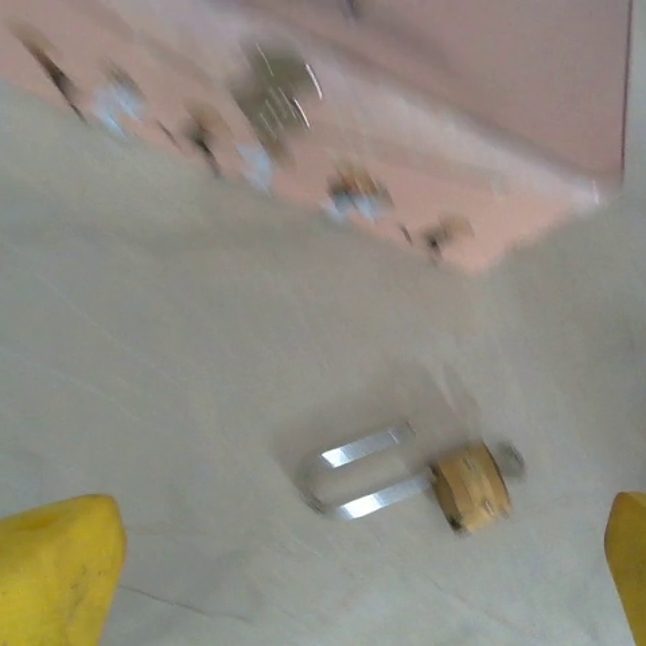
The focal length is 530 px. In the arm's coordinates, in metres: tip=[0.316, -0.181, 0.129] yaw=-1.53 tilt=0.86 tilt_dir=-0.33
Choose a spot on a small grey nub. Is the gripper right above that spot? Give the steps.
Small grey nub: at (512, 460)
Where the gripper would land: (243, 516)
Error right in the picture ≈ 0.117 m
Error up in the picture ≈ 0.021 m
Picture right, in the arm's axes = (cos(yaw), sin(yaw)) = (cos(-1.53), sin(-1.53)) = (0.041, -0.999)
Picture up, in the arm's axes = (-sin(yaw), cos(yaw)) = (0.999, 0.041)
Move = error right * picture right + error up * picture up = 0.117 * (0.041, -0.999) + 0.021 * (0.999, 0.041) = (0.026, -0.116) m
Goal = tip + move = (0.316, -0.181) + (0.026, -0.116) = (0.342, -0.297) m
Distance to move = sqrt(0.026^2 + (-0.116)^2) = 0.119 m
Lined up (within 0.02 m)? 0.119 >= 0.02, so no
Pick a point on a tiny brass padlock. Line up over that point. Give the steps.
Tiny brass padlock: at (471, 487)
Where the gripper would land: (243, 516)
Error right in the picture ≈ 0.086 m
Error up in the picture ≈ 0.009 m
Picture right, in the arm's axes = (cos(yaw), sin(yaw)) = (cos(-1.53), sin(-1.53)) = (0.041, -0.999)
Picture up, in the arm's axes = (-sin(yaw), cos(yaw)) = (0.999, 0.041)
Move = error right * picture right + error up * picture up = 0.086 * (0.041, -0.999) + 0.009 * (0.999, 0.041) = (0.013, -0.086) m
Goal = tip + move = (0.316, -0.181) + (0.013, -0.086) = (0.329, -0.267) m
Distance to move = sqrt(0.013^2 + (-0.086)^2) = 0.087 m
Lined up before moving (within 0.02 m)? 0.087 >= 0.02, so no
